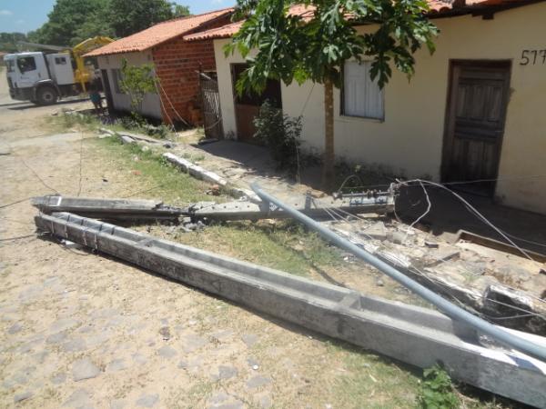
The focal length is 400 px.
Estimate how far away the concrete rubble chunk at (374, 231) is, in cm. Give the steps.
Endpoints: (363, 230), (387, 230)
Real span ~ 30.2 cm
Apparent span = 387 - 363 = 24 px
Distance from the camera = focal length * real span / apparent span = 400 * 30.2 / 24 = 503.3 cm
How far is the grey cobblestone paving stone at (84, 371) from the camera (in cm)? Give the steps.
Endpoints: (71, 371), (100, 371)
Real span ~ 24.2 cm
Apparent span = 100 - 71 = 29 px
Distance from the camera = focal length * real span / apparent span = 400 * 24.2 / 29 = 333.8 cm
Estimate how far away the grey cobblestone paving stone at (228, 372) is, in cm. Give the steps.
Endpoints: (218, 372), (237, 372)
Real span ~ 15.6 cm
Apparent span = 237 - 218 = 19 px
Distance from the camera = focal length * real span / apparent span = 400 * 15.6 / 19 = 328.4 cm
